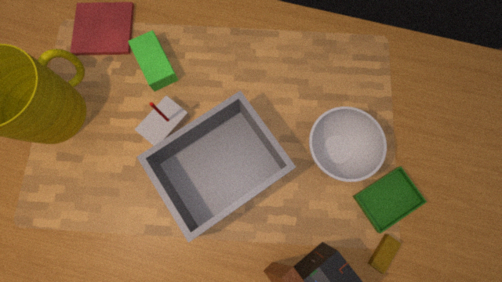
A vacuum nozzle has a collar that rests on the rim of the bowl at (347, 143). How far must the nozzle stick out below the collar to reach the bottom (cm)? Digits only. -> 4.0
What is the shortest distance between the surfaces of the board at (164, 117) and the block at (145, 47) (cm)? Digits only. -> 2.2
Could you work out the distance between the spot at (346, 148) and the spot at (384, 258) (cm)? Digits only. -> 14.5
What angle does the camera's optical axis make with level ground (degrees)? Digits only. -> 77
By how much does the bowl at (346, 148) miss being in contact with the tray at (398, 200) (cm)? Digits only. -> 2.5
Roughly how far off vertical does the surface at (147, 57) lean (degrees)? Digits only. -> 90
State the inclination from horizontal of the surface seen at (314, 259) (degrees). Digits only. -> 90
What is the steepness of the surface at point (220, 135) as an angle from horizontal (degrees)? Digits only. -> 0
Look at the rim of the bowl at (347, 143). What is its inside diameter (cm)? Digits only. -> 8.9
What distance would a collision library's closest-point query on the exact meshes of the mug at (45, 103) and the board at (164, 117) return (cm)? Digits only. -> 8.0
